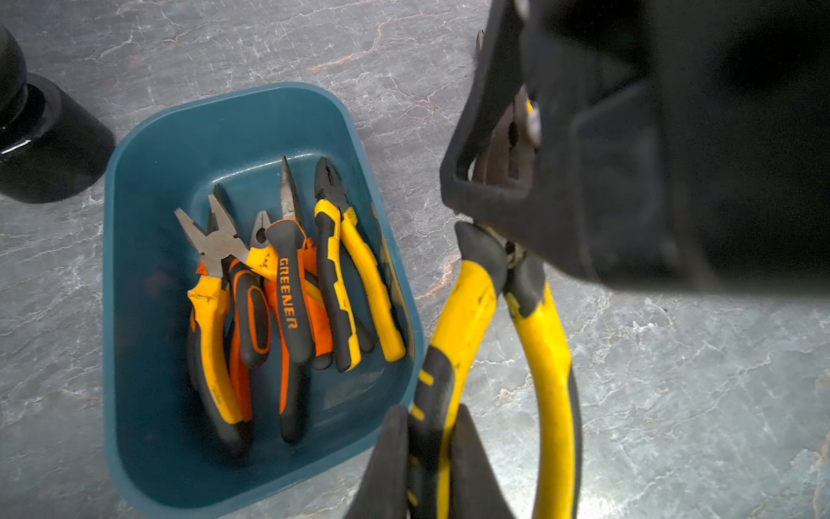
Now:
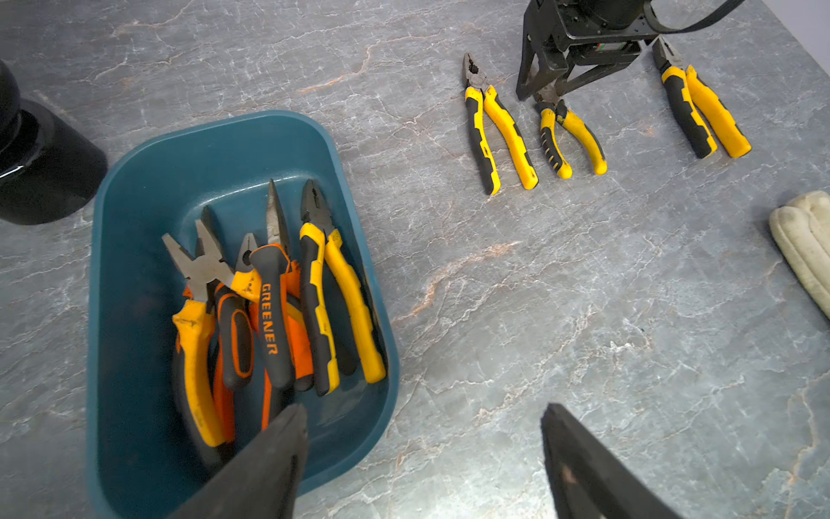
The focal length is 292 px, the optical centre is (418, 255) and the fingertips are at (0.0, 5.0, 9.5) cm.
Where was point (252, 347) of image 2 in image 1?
[269, 325]
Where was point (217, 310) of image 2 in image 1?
[232, 286]
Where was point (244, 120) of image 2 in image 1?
[258, 92]
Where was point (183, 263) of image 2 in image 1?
[196, 238]
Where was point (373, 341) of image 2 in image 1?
[392, 319]
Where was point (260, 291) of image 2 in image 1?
[276, 266]
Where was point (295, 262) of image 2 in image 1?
[310, 239]
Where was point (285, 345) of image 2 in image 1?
[305, 319]
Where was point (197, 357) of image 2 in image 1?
[213, 333]
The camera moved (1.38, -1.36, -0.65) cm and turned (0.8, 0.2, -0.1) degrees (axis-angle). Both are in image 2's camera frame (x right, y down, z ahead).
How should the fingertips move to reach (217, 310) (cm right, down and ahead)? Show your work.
Same point in image 1: (232, 286)
Lens distortion: small, but non-square pixels can throw off triangulation
Depth by eye ≈ 20.6 cm
Right of the camera ≈ -14.2 cm
Down from the camera ≈ 3.6 cm
From the fingertips = (right, down, depth) − fingertips = (-14.2, 3.6, 20.6) − (0.0, 5.0, 9.5) = (-14.2, -1.4, 11.1) cm
Would the fingertips close on that exact spot? no
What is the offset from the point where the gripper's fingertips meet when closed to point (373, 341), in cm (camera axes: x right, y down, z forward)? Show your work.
Same point in image 1: (392, 319)
Lens distortion: small
Corrected for the turn = (392, 319) rotated by (-0.8, -0.2, 0.1) degrees = (391, 323)
Disparity in x = 391 − 373 = 18 px
Pixels from centre = 391 − 418 = -27 px
Depth = (focal length × move right − pixels from centre × move ahead) ÷ disparity = (292 × 1.38 − (-27) × (-0.65)) ÷ 18 = (402.96 − 17.55) ÷ 18 = 385.41 ÷ 18 = 21.4 cm
Right of the camera ≈ -3.3 cm
Down from the camera ≈ 5.9 cm
From the fingertips = (right, down, depth) − fingertips = (-3.3, 5.9, 21.4) − (0.0, 5.0, 9.5) = (-3.3, 0.9, 11.9) cm
Would the fingertips close on that exact spot? no
